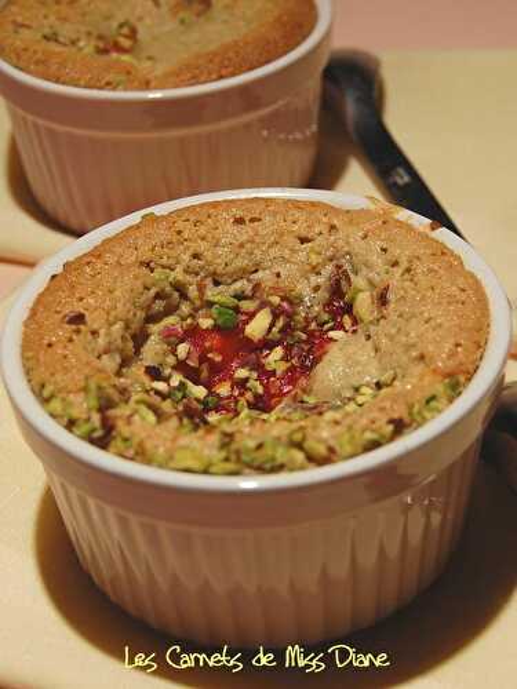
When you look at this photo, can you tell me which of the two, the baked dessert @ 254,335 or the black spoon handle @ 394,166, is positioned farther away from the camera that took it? The black spoon handle.
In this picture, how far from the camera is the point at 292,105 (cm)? 36.8 centimeters.
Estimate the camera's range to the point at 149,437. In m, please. 0.255 meters.
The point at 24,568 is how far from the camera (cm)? 28.4 centimeters.
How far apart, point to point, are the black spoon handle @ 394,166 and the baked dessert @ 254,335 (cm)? 11.5 centimeters.
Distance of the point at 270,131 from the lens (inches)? 14.5 inches.
